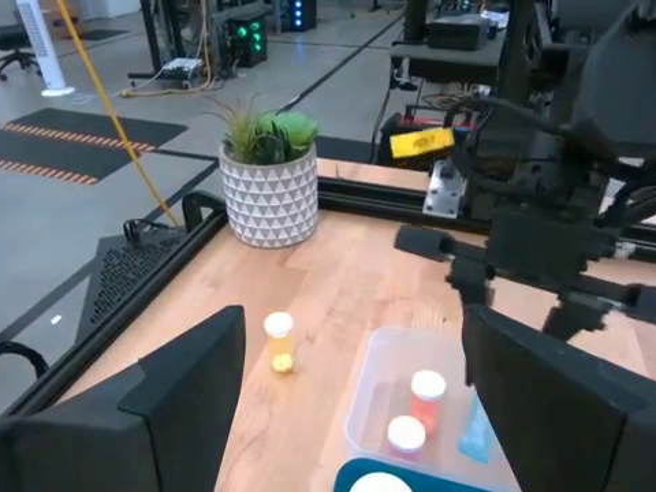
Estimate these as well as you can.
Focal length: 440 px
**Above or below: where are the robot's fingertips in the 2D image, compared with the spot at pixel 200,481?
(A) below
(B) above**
B

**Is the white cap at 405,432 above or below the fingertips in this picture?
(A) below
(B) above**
A

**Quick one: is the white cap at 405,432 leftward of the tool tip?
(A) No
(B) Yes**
A

